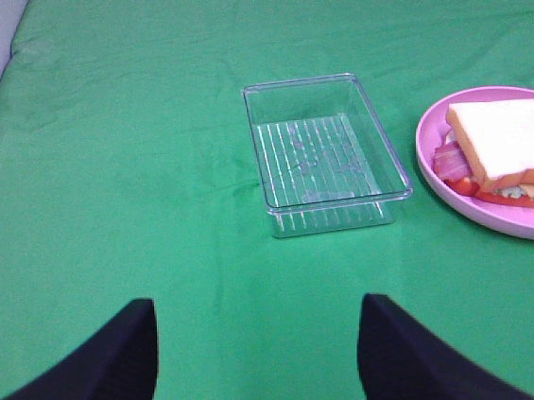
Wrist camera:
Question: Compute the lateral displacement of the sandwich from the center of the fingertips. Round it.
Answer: 23 centimetres to the right

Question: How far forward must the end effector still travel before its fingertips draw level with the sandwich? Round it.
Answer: 32 centimetres

